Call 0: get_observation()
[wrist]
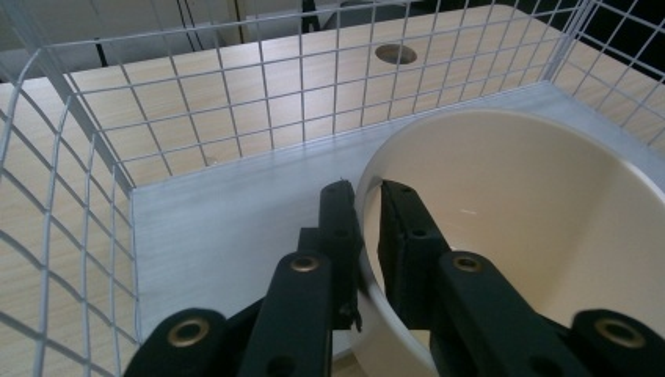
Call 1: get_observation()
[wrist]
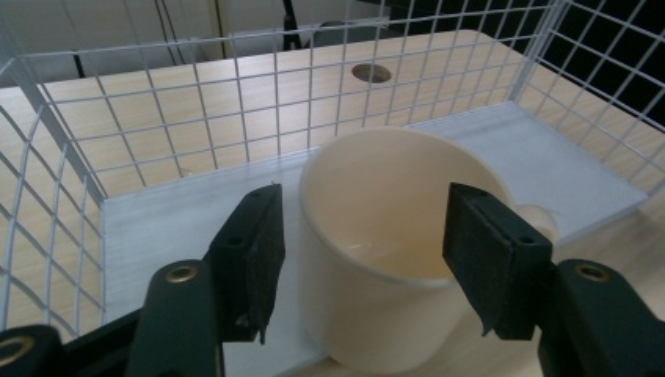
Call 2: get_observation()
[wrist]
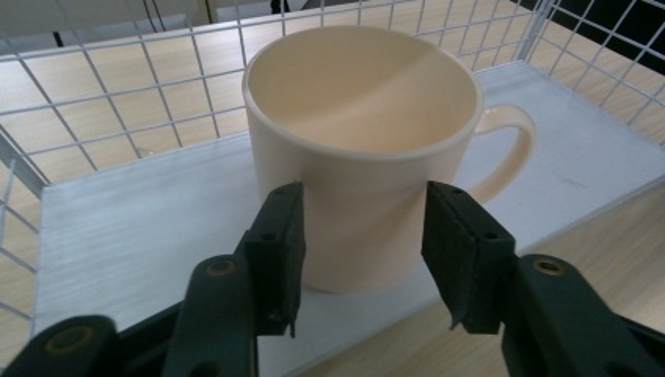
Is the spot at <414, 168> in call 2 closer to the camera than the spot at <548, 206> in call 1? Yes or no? Yes
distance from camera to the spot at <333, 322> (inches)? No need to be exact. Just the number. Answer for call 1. 6
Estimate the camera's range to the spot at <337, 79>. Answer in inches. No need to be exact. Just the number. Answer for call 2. 7
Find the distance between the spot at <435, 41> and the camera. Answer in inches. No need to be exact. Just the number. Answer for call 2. 14
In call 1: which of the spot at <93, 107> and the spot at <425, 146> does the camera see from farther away spot at <93, 107>
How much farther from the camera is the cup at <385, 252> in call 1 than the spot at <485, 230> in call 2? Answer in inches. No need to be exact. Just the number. 5
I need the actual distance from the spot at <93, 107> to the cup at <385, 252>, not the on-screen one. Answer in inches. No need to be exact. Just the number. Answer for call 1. 12
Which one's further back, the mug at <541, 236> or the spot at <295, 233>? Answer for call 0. spot at <295, 233>
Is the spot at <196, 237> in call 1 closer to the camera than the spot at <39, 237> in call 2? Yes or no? No
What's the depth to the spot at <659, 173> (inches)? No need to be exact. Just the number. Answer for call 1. 13
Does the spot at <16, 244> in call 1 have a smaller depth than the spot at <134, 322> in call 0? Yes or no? No
